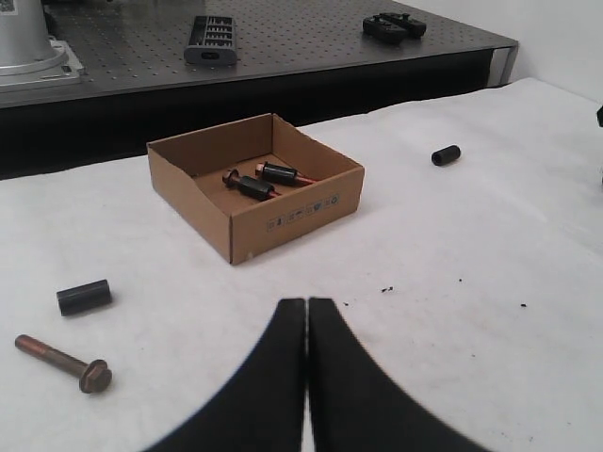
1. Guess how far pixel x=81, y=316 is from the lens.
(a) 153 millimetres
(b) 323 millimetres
b
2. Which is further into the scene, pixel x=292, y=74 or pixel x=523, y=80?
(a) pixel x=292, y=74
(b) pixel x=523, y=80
b
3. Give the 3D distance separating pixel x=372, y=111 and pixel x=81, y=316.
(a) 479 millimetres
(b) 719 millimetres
a
